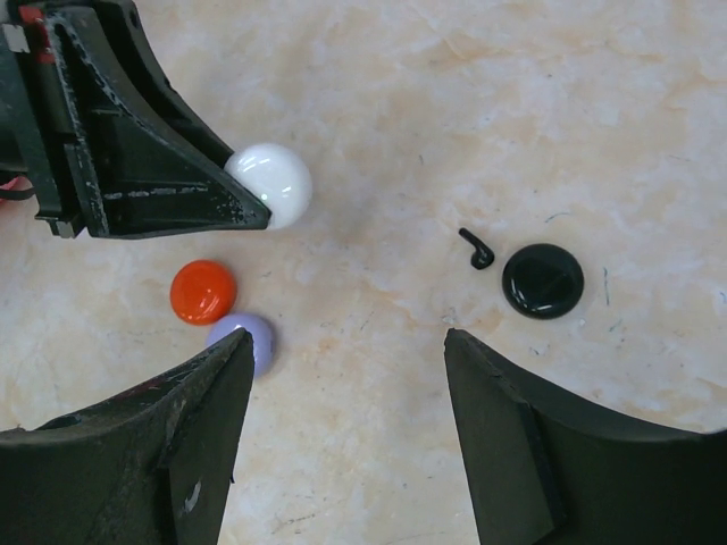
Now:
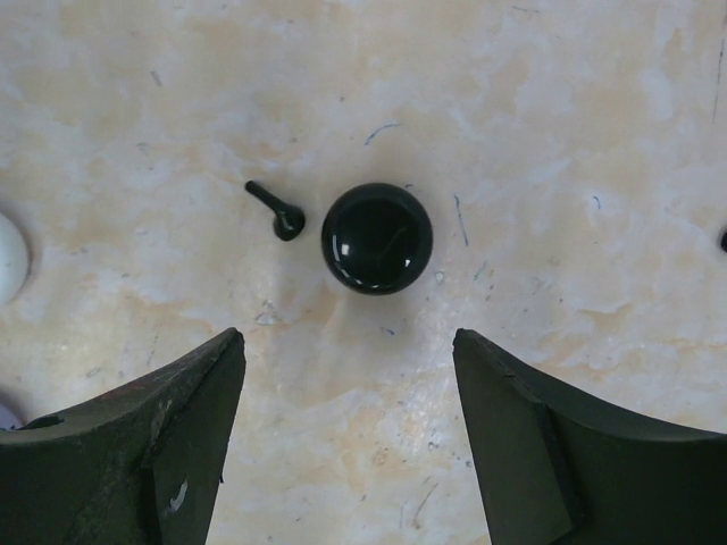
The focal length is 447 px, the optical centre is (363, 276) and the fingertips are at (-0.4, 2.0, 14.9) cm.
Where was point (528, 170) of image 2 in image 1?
[666, 262]
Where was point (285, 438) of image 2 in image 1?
[437, 409]
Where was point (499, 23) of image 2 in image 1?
[657, 163]
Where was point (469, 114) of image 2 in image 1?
[625, 216]
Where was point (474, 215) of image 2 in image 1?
[617, 284]
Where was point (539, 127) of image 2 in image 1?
[678, 235]
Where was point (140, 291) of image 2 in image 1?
[371, 280]
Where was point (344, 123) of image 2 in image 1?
[534, 206]
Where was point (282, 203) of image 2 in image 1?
[483, 245]
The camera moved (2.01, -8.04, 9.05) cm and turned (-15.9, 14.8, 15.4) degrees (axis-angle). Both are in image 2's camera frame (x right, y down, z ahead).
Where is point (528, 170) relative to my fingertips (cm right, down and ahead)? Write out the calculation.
Match in image 1: (666, 262)
Lens distortion: small
Corrected for the turn = (666, 262) rotated by (15.9, -14.8, -15.4) degrees = (505, 82)
Disparity in y = 82 - 170 = -88 px
Pixels from centre = 82 - 276 = -194 px
Depth = (focal length × move down - pixels from centre × move ahead) / disparity = (447 × (-8.04) - (-194) × 9.05) / (-88) = (-3593.88 - (-1755.7)) / (-88) = -1838.18 / (-88) = 20.9 cm
Right of the camera = (x - centre x) × depth / focal length = (528 - 363) × 20.9 / 447 = 7.7 cm
Down from the camera = (y - centre y) × depth / focal length = (170 - 276) × 20.9 / 447 = -5.0 cm
Offset = (right, down, depth) - fingertips = (7.7, -5.0, 20.9) - (-0.4, 2.0, 14.9) = (8.1, -7.0, 6.0) cm
If I closed now, would that point be between the fingertips? no
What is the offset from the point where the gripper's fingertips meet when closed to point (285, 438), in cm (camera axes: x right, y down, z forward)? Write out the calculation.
Match in image 1: (437, 409)
Lens distortion: small
Corrected for the turn = (437, 409) rotated by (15.9, -14.8, -15.4) degrees = (336, 273)
Disparity in y = 273 - 438 = -165 px
Pixels from centre = 273 - 276 = -3 px
Depth = (focal length × move down - pixels from centre × move ahead) / disparity = (447 × (-8.04) - (-3) × 9.05) / (-165) = (-3593.88 - (-27.15)) / (-165) = -3566.73 / (-165) = 21.6 cm
Right of the camera = (x - centre x) × depth / focal length = (285 - 363) × 21.6 / 447 = -3.8 cm
Down from the camera = (y - centre y) × depth / focal length = (438 - 276) × 21.6 / 447 = 7.8 cm
Offset = (right, down, depth) - fingertips = (-3.8, 7.8, 21.6) - (-0.4, 2.0, 14.9) = (-3.4, 5.8, 6.7) cm
If I closed now, would that point be between the fingertips? no
